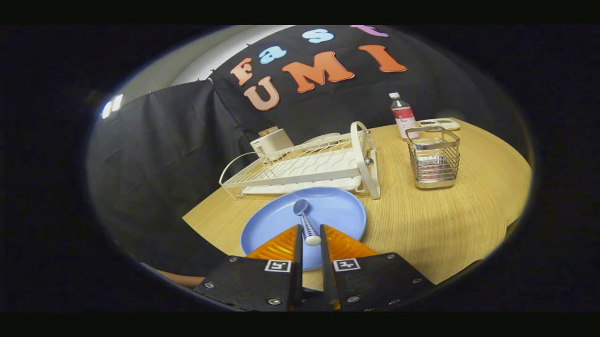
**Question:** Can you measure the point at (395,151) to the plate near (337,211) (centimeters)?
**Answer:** about 26.2 cm

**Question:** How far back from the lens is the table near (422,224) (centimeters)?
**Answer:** about 14.3 cm

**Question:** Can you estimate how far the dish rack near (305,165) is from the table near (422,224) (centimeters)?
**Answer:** about 39.8 cm

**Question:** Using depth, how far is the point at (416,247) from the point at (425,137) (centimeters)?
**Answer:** about 39.4 cm

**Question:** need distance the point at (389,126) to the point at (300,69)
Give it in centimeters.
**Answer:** about 59.2 cm

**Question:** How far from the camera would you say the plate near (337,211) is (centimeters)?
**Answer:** about 23.4 cm

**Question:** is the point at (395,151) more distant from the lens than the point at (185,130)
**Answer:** no

